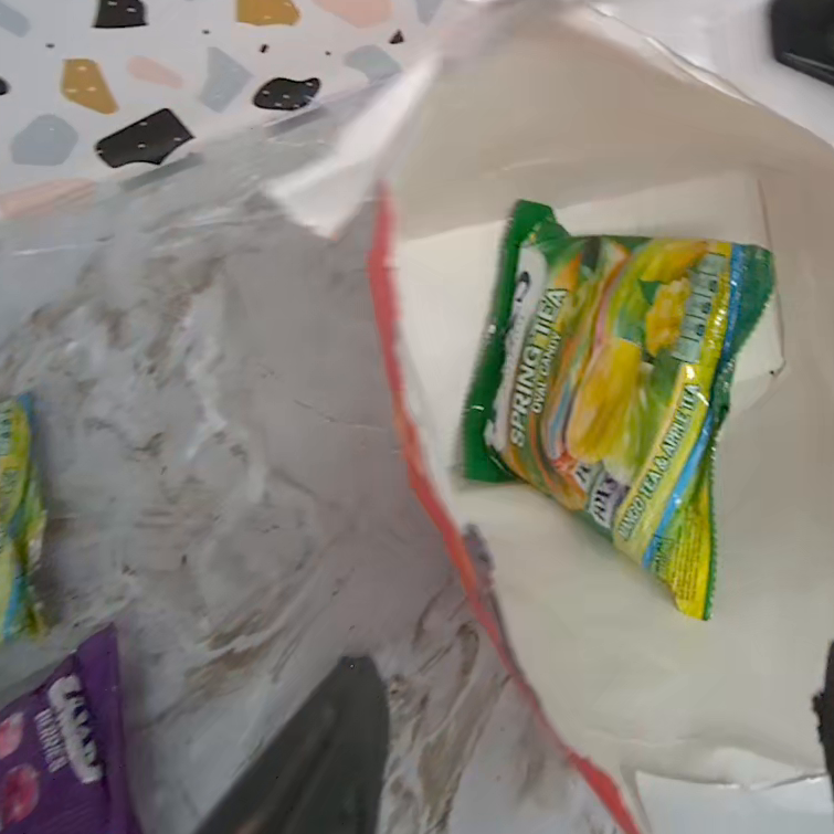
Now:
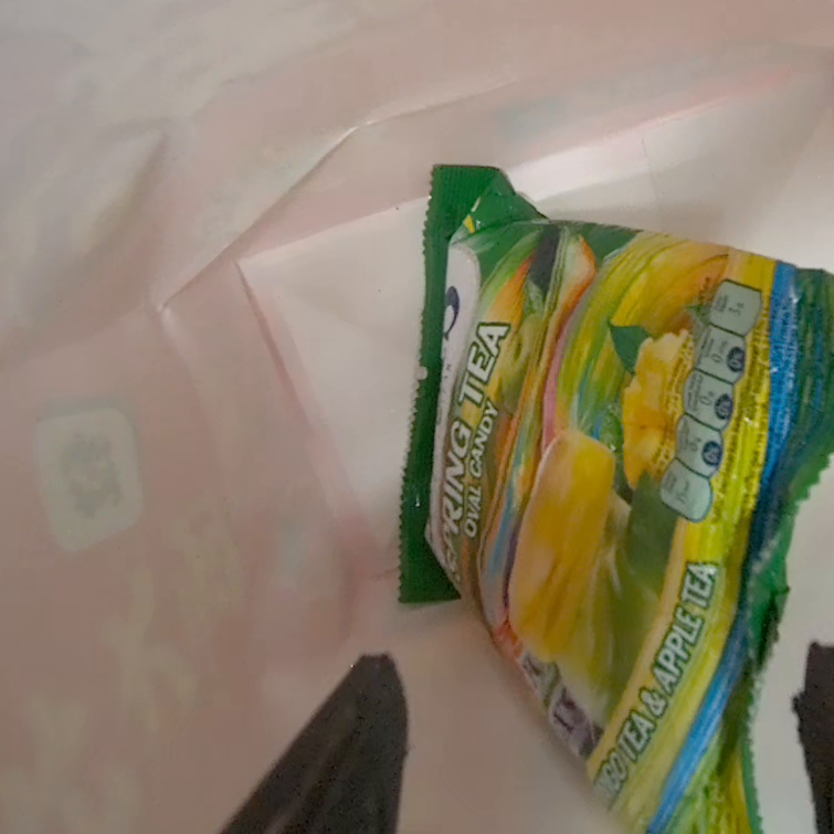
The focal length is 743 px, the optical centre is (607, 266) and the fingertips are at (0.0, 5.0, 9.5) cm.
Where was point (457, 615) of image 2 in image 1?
[508, 486]
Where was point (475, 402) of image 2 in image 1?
[544, 333]
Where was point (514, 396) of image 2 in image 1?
[574, 326]
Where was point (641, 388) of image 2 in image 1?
[657, 309]
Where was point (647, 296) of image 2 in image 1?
[662, 264]
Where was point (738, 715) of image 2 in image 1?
[706, 460]
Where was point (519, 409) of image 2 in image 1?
[577, 332]
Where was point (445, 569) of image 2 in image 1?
[503, 451]
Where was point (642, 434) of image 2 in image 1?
[658, 331]
